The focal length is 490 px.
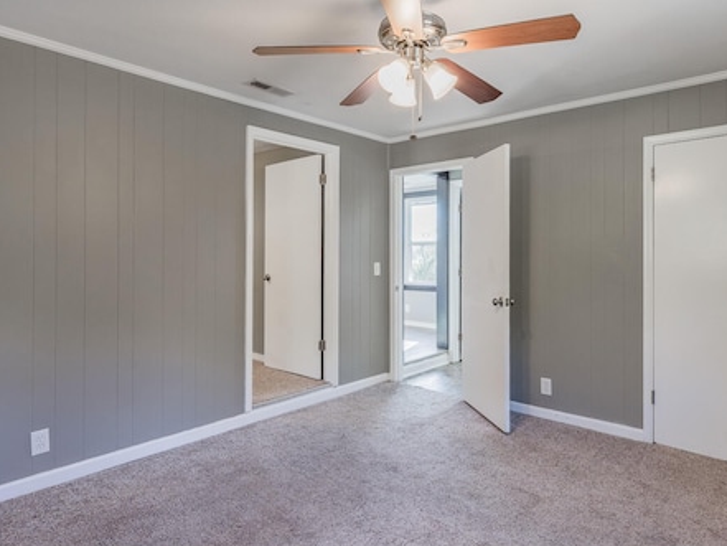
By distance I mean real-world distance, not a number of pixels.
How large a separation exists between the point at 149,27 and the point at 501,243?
262 cm

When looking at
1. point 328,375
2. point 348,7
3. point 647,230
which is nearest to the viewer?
point 348,7

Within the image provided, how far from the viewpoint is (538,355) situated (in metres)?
3.90

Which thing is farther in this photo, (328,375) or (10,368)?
(328,375)

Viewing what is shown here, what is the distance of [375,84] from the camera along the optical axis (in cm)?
237

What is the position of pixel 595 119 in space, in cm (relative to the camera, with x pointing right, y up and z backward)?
(173, 114, -352)

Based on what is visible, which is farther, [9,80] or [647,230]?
[647,230]

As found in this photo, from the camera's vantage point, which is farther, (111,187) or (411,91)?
(111,187)

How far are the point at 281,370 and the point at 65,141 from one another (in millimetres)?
2950

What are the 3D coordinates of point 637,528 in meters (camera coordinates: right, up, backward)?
(1.31, -1.22, -2.34)

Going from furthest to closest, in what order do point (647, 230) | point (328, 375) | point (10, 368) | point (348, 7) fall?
point (328, 375), point (647, 230), point (10, 368), point (348, 7)

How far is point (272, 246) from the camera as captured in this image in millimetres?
5078

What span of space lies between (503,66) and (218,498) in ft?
9.78

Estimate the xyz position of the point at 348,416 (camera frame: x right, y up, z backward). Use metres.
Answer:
(-0.11, -1.14, -3.95)

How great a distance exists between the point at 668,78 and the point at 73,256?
3850 millimetres

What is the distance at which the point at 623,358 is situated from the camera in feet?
11.3

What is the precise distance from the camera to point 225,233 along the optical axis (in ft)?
11.8

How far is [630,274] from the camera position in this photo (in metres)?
3.40

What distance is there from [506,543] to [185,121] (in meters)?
3.14

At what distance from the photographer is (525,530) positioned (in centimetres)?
234

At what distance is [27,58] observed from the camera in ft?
8.74

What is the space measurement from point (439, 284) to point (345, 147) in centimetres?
222

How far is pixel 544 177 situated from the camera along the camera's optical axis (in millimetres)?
3799
